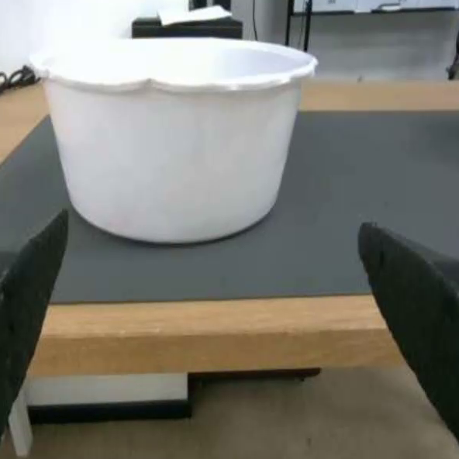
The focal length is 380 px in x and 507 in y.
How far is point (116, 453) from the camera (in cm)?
102.5
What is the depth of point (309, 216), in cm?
31.2
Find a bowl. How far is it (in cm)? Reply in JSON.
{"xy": [176, 140], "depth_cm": 23.2}
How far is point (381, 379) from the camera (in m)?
1.221
